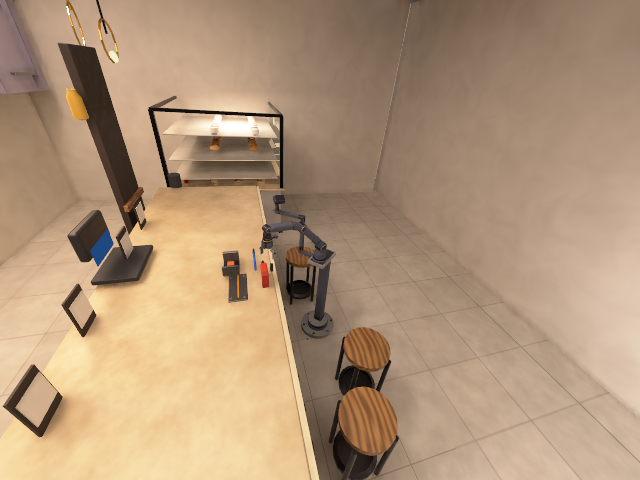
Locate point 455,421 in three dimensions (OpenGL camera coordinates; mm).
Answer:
(1137, -1523, -2151)

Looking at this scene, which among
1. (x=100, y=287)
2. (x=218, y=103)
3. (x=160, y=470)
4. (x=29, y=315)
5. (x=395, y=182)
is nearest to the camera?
(x=160, y=470)

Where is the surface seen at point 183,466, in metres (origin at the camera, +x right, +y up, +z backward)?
(-0.540, -0.896, -1.014)

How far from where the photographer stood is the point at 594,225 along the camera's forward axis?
2.49 meters

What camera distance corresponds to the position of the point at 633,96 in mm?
2177

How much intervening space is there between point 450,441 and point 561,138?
312.3cm

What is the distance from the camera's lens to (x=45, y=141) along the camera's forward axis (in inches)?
163.66

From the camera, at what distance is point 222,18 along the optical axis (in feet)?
13.21

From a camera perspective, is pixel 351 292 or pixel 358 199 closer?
pixel 351 292

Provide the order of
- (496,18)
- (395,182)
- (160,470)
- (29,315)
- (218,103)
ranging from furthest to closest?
(395,182) > (218,103) > (496,18) > (29,315) > (160,470)

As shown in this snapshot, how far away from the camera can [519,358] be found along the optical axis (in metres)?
2.72

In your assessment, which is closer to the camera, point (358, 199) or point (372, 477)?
point (372, 477)

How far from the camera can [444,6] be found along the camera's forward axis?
401.5 cm

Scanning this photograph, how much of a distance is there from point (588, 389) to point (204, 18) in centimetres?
673.5

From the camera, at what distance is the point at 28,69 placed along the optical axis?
135.93 inches

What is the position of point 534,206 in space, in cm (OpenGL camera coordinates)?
(250.3, 39.1, -299.1)

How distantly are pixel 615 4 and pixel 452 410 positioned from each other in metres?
3.81

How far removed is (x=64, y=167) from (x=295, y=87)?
4344 mm

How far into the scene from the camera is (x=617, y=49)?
2.25 m

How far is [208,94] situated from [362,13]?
303.9 centimetres

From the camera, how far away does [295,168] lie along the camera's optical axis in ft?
18.48

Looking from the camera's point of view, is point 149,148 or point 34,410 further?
point 149,148

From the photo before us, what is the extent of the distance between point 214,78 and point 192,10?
883 millimetres
